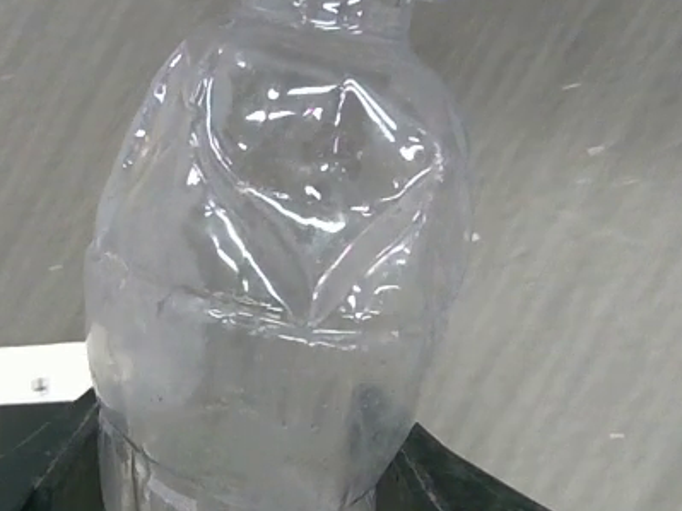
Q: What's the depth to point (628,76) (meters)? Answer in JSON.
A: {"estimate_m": 0.265}
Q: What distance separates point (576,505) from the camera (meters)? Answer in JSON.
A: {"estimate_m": 0.239}
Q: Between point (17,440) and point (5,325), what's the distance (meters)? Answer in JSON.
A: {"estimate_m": 0.042}
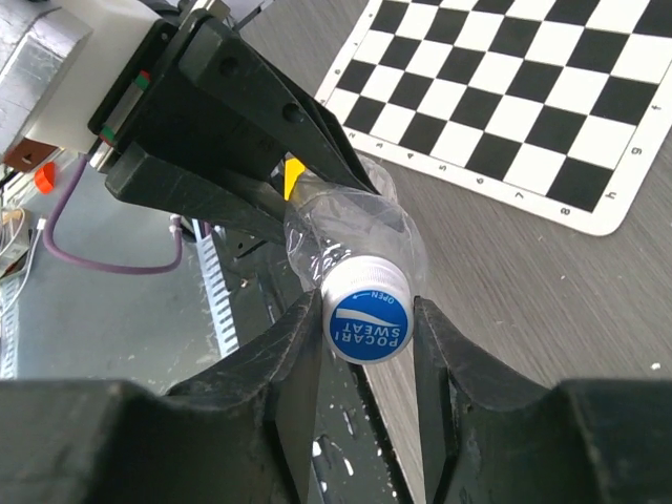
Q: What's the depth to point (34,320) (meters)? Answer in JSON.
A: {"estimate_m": 0.663}
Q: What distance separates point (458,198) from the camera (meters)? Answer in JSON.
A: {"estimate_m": 0.376}
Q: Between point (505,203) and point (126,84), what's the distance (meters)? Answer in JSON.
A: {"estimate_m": 0.278}
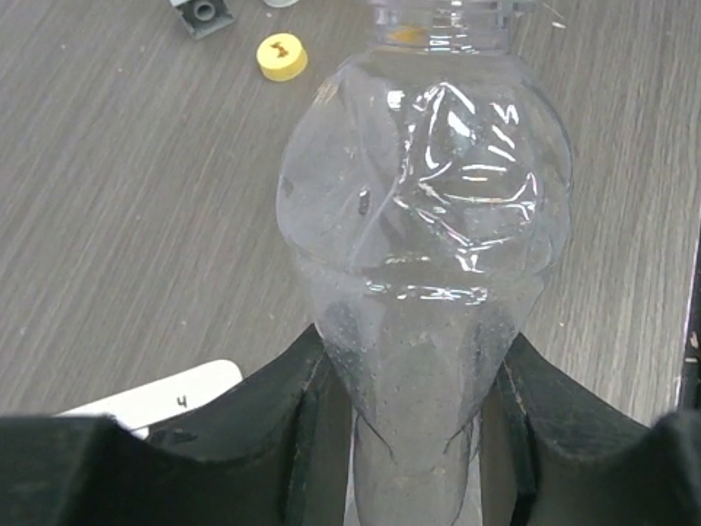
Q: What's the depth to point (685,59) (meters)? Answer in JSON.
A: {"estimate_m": 0.342}
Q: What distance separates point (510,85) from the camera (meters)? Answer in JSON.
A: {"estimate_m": 0.099}
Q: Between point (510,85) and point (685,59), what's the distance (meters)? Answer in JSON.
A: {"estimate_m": 0.310}
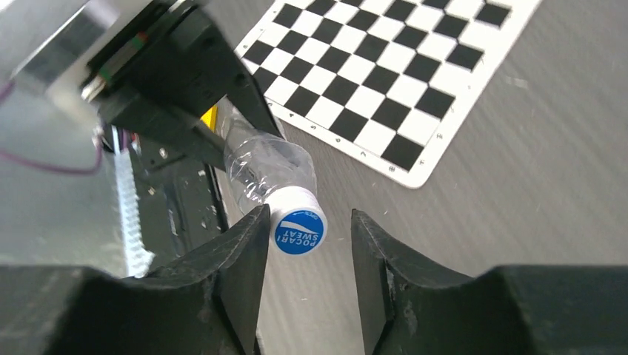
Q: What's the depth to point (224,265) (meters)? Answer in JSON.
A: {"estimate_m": 0.080}
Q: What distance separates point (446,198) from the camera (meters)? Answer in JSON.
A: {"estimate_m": 0.335}
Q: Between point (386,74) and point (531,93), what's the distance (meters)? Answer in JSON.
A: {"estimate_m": 0.164}
